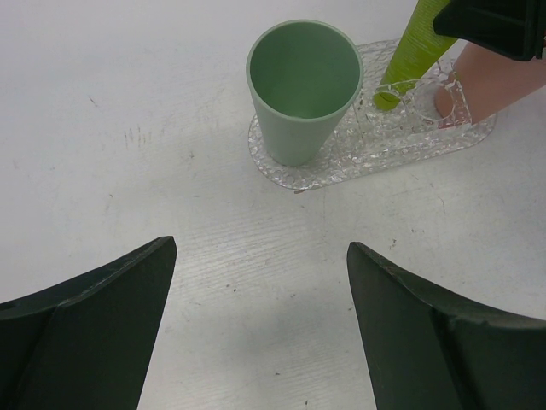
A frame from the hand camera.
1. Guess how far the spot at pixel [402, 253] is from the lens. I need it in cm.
Estimated at 35.2 cm.
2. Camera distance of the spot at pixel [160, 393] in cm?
It's 31.9 cm away.
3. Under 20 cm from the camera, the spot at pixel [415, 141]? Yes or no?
no
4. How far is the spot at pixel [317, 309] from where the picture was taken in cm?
The spot at pixel [317, 309] sits about 33.8 cm away.
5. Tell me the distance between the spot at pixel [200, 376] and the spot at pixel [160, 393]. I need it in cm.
I'd say 4.0 cm.
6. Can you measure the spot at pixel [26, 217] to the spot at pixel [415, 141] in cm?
About 43.0 cm.
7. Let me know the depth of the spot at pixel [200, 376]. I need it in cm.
I'd estimate 32.3 cm.
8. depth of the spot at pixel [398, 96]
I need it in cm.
Roughly 33.4 cm from the viewpoint.
